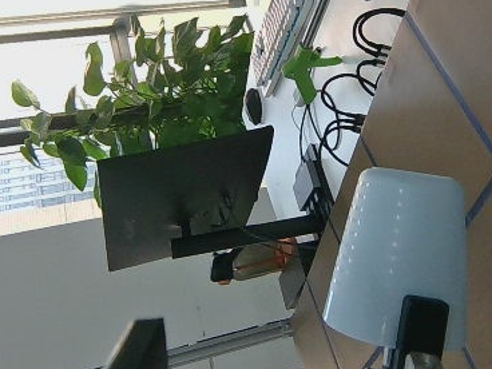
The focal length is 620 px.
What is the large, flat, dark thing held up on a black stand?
A monitor seen from behind

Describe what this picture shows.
A sideways view of a room with a monitor on a stand, a leafy plant by a window, a keyboard, black cables and a pale rounded object close to the camera.

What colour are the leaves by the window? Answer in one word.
Green

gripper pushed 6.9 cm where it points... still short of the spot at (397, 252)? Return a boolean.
true

